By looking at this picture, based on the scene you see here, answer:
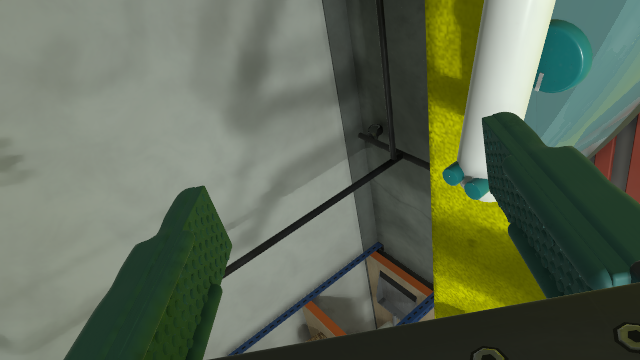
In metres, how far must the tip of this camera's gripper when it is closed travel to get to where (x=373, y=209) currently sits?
2.028

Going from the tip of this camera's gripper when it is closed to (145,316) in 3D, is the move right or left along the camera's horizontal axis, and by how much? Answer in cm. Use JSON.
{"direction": "left", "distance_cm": 4.9}

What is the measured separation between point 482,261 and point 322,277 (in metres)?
1.654

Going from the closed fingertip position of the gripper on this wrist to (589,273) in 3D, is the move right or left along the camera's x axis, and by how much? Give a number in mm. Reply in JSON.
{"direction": "right", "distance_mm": 39}

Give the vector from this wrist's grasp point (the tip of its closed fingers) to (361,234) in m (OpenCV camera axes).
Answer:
(0.197, 0.269, 2.025)

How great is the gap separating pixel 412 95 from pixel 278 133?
0.503m

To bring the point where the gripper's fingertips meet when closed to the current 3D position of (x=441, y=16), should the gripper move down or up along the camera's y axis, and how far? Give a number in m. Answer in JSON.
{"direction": "up", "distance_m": 0.152}

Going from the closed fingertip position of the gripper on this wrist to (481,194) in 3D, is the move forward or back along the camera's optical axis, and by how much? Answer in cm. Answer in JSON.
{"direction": "forward", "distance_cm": 9.6}

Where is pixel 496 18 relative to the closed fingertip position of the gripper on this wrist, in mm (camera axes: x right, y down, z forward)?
(67, -72, 36)

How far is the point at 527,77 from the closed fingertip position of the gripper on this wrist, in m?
0.114

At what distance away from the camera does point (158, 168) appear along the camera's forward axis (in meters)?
1.384

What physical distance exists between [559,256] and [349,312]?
7.923 feet

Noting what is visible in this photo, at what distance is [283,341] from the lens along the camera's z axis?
213.2 centimetres

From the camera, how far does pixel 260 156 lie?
161.6 centimetres

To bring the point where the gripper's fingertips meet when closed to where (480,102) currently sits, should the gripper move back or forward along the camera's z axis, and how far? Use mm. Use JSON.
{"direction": "forward", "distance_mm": 68}

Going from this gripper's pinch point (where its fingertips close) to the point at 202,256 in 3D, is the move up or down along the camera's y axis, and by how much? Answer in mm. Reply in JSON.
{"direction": "down", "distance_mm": 22}

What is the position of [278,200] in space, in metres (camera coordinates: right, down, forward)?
(-0.166, 0.082, 1.756)

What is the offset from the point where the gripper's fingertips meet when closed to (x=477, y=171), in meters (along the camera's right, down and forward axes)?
(0.081, -0.007, 0.097)

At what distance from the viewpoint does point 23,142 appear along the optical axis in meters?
1.126

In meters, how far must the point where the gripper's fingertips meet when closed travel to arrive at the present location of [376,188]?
1.909
